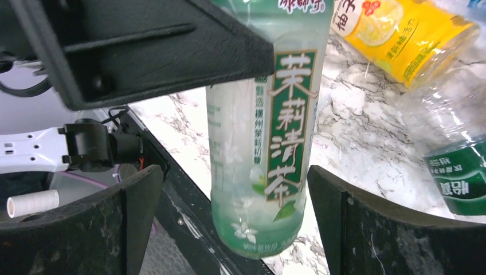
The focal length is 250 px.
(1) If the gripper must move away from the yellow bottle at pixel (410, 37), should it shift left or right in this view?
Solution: left
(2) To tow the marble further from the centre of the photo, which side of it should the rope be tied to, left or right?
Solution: right
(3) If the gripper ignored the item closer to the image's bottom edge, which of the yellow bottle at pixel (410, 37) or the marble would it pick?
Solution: the yellow bottle
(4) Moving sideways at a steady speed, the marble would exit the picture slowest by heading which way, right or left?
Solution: left
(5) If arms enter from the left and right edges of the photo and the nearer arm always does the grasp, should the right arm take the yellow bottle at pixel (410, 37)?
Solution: yes
